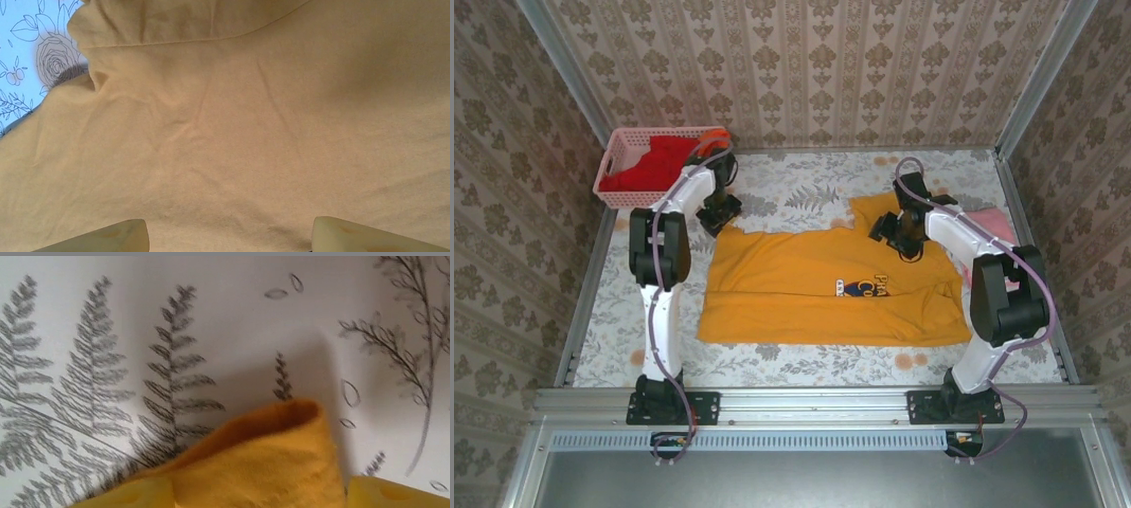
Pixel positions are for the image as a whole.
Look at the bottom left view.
Q: in the gripper's own frame, how should the end effector translate to align with the golden-yellow t-shirt seen at <266, 450> (centimetres)? Answer: 0.1 to the right and 0.8 up
Estimate how much forward motion is left before the fingertips draw even with the golden-yellow t-shirt seen at <266, 450>. In centimetres, please. Leave out the unit. Answer: 0.6
